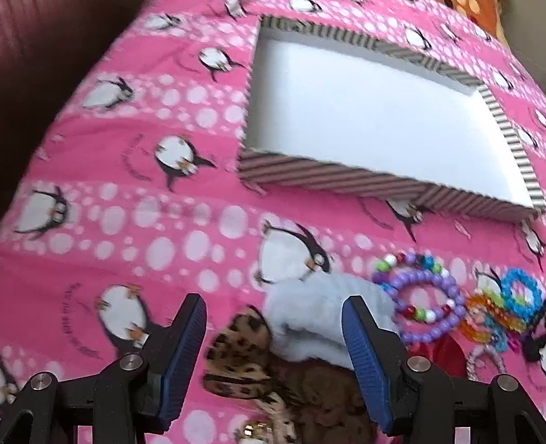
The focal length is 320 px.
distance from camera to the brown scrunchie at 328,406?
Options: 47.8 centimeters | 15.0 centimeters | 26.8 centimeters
15.0 centimeters
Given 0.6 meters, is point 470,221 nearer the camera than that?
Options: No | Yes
Yes
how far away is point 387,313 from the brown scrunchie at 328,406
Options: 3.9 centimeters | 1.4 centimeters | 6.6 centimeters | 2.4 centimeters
6.6 centimeters
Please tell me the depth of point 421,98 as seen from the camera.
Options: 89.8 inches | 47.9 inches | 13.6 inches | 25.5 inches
13.6 inches
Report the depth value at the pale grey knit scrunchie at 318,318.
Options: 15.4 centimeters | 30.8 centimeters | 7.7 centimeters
15.4 centimeters
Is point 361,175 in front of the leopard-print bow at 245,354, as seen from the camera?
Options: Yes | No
No
